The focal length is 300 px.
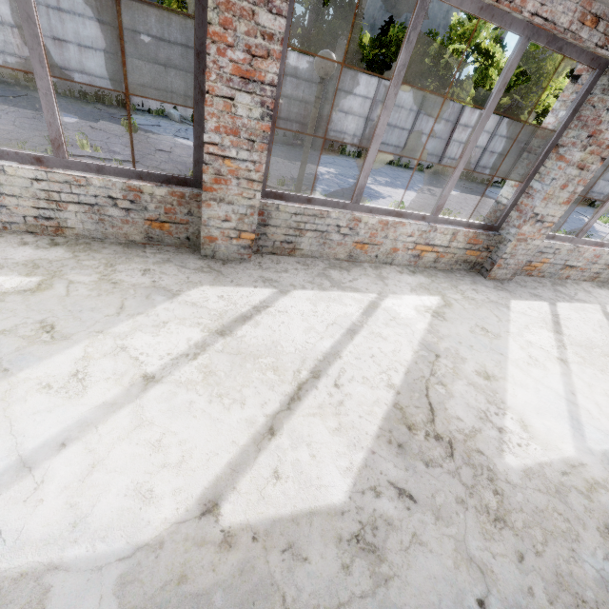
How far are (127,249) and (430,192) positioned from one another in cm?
1477

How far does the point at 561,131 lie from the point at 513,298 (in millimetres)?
2305

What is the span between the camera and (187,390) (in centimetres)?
222

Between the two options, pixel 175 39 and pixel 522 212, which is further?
pixel 175 39

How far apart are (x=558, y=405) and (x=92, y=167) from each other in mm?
5218

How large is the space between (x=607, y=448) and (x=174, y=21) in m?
18.4

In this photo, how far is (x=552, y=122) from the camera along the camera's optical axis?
4176mm

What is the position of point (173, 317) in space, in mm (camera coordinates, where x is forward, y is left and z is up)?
(2756, 1184, -116)

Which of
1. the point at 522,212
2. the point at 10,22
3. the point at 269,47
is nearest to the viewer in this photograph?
the point at 269,47

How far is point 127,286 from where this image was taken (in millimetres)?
2926

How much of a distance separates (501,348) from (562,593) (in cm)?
231

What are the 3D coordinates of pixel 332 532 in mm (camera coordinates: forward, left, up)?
(1739, -160, -1302)

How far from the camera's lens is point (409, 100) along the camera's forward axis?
1684 centimetres

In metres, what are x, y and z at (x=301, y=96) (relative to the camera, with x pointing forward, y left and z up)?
(15.55, 0.17, 10.62)

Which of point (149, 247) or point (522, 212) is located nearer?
point (149, 247)

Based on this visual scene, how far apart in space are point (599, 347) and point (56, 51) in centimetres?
1983

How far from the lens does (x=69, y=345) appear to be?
228cm

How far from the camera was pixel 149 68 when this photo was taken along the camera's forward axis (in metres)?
13.5

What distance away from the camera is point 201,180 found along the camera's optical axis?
11.0 ft

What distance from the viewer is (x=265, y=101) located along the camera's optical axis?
2773mm

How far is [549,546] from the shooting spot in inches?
77.0

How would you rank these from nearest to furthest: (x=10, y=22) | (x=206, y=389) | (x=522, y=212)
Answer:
(x=206, y=389) → (x=522, y=212) → (x=10, y=22)

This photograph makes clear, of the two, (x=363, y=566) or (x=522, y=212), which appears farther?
(x=522, y=212)
